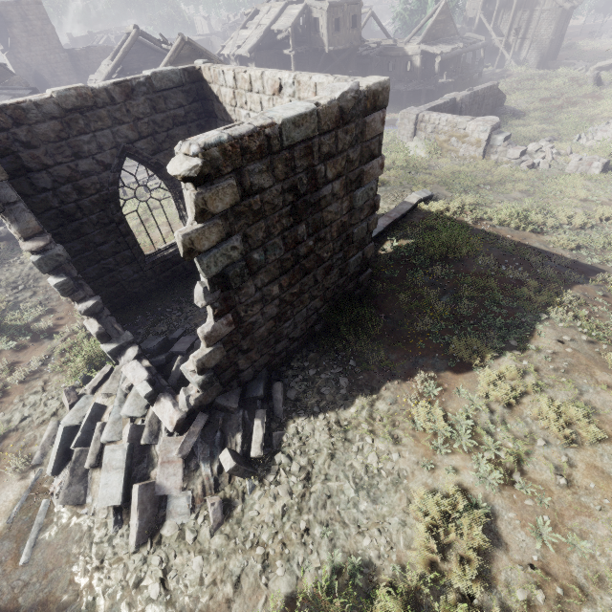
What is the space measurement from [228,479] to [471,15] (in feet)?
212

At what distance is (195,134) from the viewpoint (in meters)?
8.77

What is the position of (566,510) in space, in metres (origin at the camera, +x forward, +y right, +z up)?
(4.10, 3.49, -2.74)

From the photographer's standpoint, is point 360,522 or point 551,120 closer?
point 360,522

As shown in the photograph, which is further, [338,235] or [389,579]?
[338,235]

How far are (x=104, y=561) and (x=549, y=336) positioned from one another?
340 inches

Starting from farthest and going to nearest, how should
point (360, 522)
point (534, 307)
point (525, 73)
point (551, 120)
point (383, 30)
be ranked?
point (383, 30) → point (525, 73) → point (551, 120) → point (534, 307) → point (360, 522)

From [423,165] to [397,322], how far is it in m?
13.1

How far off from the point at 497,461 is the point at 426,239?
6.23 m

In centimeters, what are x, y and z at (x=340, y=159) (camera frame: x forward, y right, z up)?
(537, 61, 258)

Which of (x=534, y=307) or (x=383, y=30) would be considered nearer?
(x=534, y=307)

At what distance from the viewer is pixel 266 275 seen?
534cm

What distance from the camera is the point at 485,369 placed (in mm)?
5785

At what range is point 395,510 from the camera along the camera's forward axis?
4.72 meters

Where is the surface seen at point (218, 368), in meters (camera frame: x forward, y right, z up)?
(5.55, -1.59, -1.14)

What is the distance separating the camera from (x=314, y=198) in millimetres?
5324

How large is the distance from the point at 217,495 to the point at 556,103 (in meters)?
36.1

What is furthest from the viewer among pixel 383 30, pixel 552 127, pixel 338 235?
pixel 383 30

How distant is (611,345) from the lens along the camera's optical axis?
594 centimetres

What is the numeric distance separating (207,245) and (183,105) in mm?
6456

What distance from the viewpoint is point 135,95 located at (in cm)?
734

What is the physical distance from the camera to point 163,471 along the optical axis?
518cm

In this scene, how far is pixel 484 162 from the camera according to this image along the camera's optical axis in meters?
16.7
